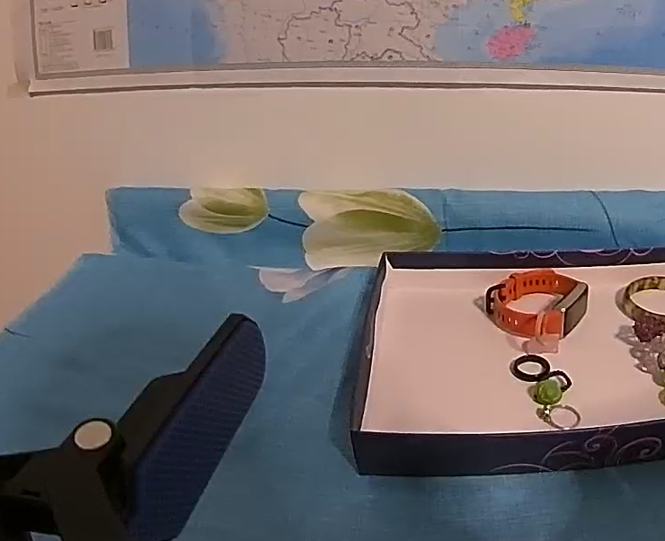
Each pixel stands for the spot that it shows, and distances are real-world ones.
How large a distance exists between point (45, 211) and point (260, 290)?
1.104 ft

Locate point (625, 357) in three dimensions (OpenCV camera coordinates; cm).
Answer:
(17.9, 6.1, 31.2)

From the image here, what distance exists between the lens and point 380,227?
0.481 metres

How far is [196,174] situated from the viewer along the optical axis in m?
0.522

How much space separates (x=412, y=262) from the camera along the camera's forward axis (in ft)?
1.338

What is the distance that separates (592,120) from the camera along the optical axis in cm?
42.1

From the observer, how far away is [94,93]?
0.511 metres

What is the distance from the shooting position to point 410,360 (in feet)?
1.112

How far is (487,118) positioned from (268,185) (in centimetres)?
20.9

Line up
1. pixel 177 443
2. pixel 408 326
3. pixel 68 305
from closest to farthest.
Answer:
pixel 177 443 < pixel 408 326 < pixel 68 305

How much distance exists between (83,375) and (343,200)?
26.8 cm

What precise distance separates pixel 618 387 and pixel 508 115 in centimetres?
25.3

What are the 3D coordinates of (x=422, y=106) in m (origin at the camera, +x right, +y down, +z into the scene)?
(0.074, -0.138, 0.448)

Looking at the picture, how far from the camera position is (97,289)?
0.437 meters

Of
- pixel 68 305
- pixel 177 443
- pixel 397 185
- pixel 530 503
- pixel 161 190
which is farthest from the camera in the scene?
pixel 161 190

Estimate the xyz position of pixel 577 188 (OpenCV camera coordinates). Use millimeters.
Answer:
(215, -70, 451)

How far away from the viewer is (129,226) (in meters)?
0.533

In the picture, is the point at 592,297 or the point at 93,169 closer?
the point at 592,297

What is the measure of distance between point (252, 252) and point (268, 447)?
0.820 feet

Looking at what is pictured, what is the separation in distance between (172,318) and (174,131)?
0.199 m

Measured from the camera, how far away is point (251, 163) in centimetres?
50.4

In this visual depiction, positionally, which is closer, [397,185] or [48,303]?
[48,303]

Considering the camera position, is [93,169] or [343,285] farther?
[93,169]
